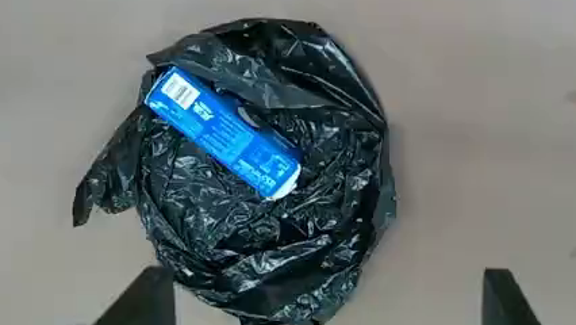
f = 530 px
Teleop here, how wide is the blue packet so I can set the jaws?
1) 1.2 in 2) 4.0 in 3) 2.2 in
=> 3)
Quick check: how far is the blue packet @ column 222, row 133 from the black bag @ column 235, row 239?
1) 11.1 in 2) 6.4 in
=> 2)
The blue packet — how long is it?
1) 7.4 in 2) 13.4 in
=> 1)
